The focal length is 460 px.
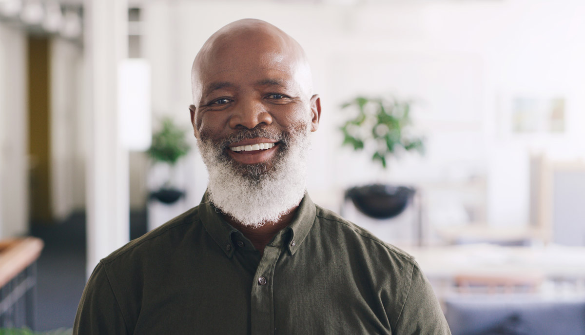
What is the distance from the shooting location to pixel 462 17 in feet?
19.5

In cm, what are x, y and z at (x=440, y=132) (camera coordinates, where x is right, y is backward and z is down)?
(191, -596, -45)

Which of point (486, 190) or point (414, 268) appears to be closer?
point (414, 268)

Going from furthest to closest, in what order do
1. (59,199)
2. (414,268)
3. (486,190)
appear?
(59,199) → (486,190) → (414,268)

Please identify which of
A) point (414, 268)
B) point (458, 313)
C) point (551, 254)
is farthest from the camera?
point (551, 254)

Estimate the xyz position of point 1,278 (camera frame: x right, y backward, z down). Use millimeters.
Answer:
(-1372, -2180, 523)

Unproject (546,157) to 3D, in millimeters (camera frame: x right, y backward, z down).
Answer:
(2171, -3959, -88)

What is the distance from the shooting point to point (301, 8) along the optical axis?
5953mm

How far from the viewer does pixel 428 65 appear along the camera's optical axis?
593 centimetres

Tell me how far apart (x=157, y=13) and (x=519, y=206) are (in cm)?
530

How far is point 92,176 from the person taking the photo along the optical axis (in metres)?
2.67

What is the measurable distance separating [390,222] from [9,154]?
17.3 ft

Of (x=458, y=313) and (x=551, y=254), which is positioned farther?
(x=551, y=254)

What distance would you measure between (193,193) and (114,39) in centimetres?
348

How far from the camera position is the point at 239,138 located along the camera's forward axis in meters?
0.93

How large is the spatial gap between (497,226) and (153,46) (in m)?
5.00

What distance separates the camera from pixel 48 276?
16.9ft

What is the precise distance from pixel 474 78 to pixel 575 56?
1.38m

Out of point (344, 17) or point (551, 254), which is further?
point (344, 17)

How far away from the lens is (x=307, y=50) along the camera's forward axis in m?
5.93

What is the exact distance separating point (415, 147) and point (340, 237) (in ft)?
4.77

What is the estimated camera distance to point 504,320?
7.48 ft

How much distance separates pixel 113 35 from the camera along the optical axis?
2.69 m
